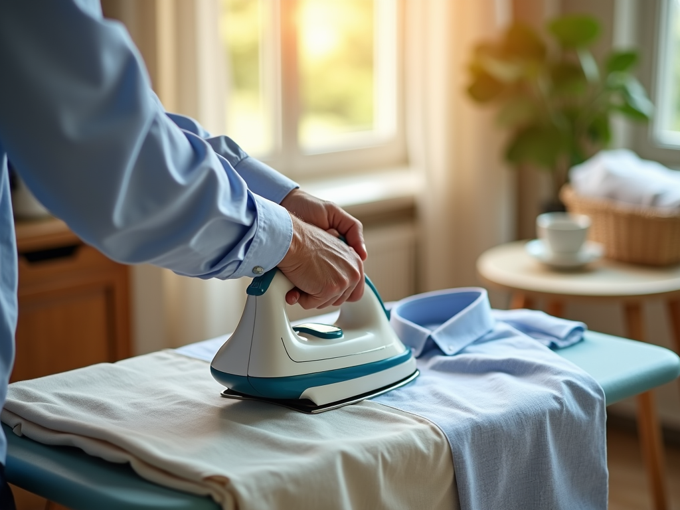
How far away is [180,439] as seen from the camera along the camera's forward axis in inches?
36.3

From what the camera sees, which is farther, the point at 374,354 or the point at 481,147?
the point at 481,147

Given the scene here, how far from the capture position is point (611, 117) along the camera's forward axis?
8.70ft

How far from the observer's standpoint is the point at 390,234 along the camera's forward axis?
9.00 feet

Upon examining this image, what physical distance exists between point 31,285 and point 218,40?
744mm

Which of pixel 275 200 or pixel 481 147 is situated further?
pixel 481 147

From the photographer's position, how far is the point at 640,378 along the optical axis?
1200 mm

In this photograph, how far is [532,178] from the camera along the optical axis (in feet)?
9.36

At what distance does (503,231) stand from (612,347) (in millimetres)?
1418

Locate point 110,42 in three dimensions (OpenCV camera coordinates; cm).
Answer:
(-22, -21, 82)

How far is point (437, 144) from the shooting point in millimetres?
2674

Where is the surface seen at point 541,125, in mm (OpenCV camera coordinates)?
(597, -385, 2488)

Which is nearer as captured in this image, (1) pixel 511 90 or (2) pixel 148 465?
(2) pixel 148 465

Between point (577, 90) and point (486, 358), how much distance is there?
58.2 inches

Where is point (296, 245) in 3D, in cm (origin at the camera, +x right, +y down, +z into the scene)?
(-5, -1, 101)

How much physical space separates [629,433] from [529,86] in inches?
46.1

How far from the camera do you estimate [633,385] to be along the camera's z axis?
1187mm

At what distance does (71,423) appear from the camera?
0.96 metres

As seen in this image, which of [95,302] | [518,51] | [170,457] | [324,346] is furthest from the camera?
[518,51]

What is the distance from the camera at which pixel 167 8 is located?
1.99 metres

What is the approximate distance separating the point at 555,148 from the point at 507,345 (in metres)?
1.31

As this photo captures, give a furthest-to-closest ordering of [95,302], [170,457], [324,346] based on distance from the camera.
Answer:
1. [95,302]
2. [324,346]
3. [170,457]

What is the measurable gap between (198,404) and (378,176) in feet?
6.23
